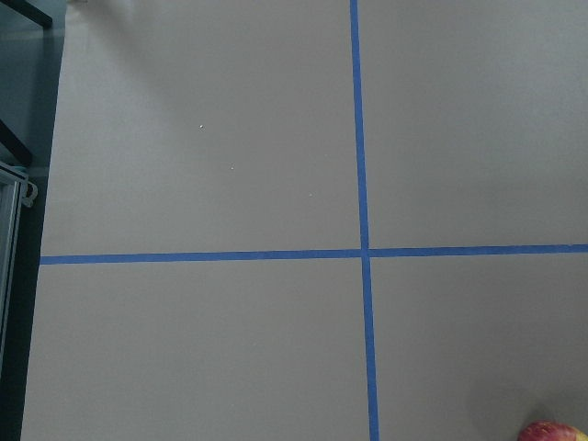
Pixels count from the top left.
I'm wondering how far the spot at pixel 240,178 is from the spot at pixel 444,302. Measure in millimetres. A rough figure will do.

281

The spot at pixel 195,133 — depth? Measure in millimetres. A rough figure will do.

542

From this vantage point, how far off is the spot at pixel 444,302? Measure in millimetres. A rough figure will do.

484

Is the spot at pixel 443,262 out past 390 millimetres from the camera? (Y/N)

Y.

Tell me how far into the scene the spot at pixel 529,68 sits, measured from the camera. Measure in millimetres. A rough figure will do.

531

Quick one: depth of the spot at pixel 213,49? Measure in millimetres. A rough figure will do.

563

